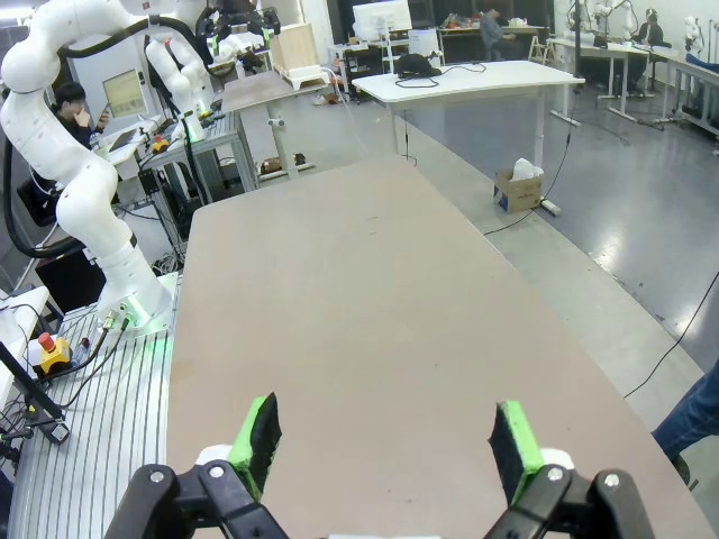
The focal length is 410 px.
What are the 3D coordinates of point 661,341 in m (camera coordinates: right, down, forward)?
(1.399, 0.281, 1.479)

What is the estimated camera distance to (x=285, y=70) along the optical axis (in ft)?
7.35

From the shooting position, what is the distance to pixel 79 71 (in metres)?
3.27

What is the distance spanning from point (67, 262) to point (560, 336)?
8.097 ft

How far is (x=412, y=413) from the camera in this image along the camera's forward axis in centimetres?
48.7

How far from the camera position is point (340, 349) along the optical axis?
59.0 centimetres

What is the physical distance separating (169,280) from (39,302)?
1.362 feet

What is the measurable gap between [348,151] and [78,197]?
10.683 feet

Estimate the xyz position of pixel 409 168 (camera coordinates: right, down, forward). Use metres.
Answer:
(0.137, -0.297, 1.038)

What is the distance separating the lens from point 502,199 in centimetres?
250.9

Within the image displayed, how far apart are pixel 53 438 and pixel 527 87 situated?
2.35 m

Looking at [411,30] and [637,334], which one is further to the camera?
[411,30]

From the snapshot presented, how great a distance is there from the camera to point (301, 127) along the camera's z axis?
4583 mm

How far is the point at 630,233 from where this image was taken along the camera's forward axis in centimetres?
211.1

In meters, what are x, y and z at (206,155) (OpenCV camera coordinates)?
(-1.121, -0.929, 2.750)

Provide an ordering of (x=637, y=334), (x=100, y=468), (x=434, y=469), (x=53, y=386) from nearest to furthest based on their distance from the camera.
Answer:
(x=434, y=469)
(x=100, y=468)
(x=53, y=386)
(x=637, y=334)

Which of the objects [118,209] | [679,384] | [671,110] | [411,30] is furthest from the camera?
[411,30]

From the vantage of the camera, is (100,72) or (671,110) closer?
(100,72)

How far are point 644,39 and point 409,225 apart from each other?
575.9 cm

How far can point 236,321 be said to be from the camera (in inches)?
26.57

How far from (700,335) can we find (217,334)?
2.06 m

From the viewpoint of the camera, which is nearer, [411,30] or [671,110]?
[671,110]

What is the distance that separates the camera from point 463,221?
80.2 centimetres
